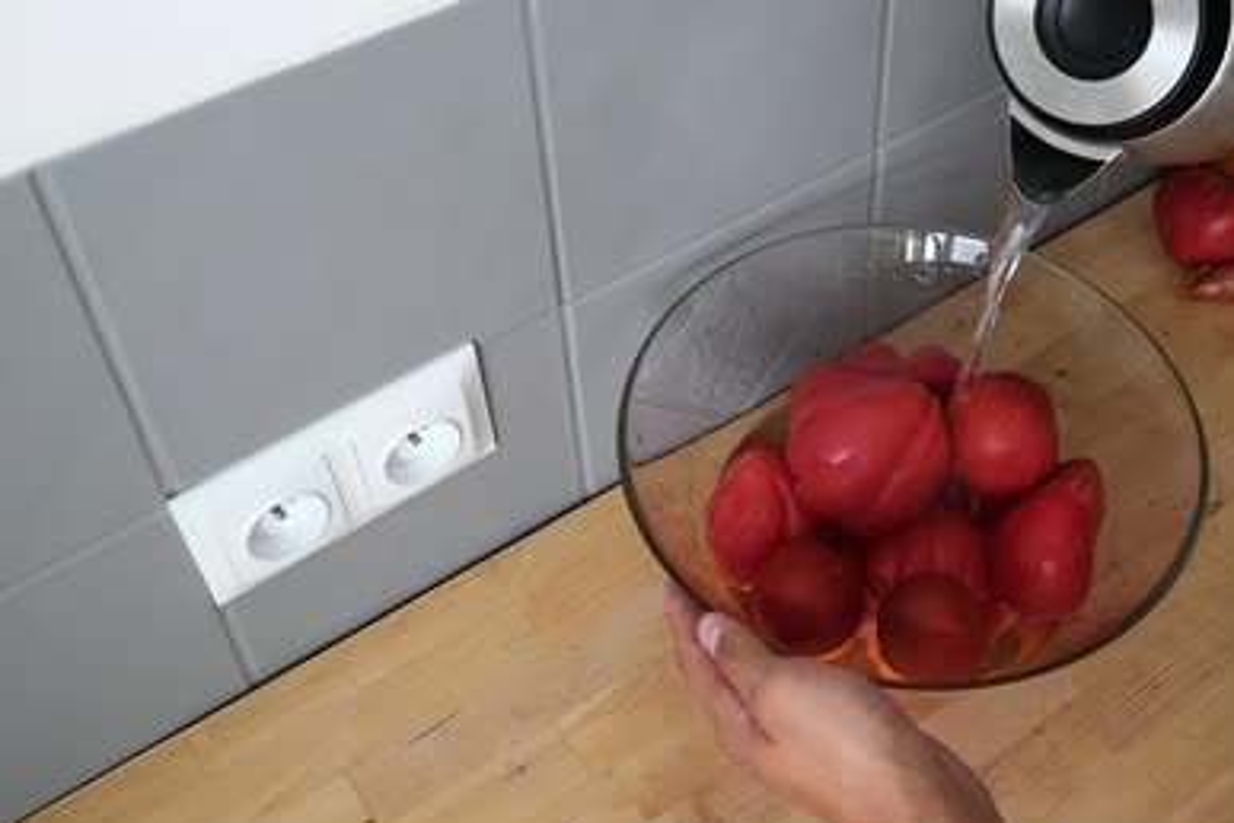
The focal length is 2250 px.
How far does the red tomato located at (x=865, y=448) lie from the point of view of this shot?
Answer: 1.007 metres
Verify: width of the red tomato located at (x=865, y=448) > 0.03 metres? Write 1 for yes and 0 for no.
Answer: 1
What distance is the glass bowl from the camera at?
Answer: 1.119 metres
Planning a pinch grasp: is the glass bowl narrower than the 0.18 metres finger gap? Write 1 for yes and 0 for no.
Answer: 0
